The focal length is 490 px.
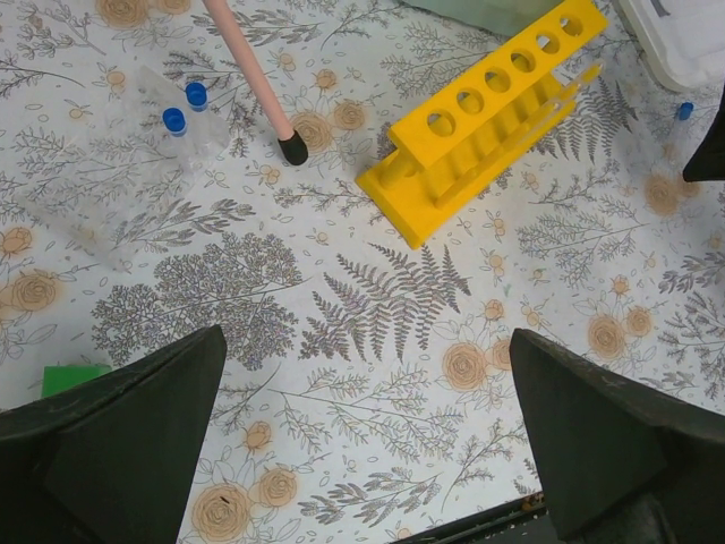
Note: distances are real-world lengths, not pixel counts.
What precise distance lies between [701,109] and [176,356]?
0.634m

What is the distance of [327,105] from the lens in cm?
42.7

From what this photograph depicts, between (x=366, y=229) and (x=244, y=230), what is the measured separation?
0.326 feet

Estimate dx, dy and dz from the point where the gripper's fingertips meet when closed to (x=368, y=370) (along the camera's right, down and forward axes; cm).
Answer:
(0.4, 5.7, 23.5)

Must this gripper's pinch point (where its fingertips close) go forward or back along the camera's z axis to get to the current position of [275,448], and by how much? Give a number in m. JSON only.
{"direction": "forward", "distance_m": 0.206}

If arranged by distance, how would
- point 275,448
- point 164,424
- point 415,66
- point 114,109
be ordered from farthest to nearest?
1. point 415,66
2. point 114,109
3. point 275,448
4. point 164,424

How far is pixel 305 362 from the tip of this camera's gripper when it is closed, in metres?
0.235

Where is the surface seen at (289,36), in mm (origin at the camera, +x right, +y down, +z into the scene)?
(-65, -208, 433)

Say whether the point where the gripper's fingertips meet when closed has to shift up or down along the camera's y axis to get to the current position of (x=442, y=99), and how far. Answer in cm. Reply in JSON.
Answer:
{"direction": "up", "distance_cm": 14.4}

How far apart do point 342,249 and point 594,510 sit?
0.321 metres

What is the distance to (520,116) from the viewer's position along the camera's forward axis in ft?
1.501

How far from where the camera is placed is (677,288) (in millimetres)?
474

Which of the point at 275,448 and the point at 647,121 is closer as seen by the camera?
the point at 275,448

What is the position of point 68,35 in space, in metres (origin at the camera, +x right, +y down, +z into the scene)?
(-0.232, -0.186, 0.387)

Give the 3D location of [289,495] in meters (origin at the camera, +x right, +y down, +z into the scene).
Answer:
(-0.053, 0.162, 0.350)

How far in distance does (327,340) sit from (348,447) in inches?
3.22

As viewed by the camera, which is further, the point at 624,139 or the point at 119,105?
the point at 624,139

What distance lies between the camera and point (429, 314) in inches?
15.99

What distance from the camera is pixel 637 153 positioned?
1.641ft

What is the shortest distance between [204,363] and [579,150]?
0.461 meters

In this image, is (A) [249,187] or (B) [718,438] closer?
(B) [718,438]

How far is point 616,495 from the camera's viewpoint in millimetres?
84

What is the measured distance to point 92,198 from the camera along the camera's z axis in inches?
14.32

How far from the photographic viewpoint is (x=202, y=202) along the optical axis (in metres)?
0.383

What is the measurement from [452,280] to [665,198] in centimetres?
26.3

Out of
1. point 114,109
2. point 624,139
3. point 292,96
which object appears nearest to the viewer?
point 114,109

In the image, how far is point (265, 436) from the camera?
0.356m
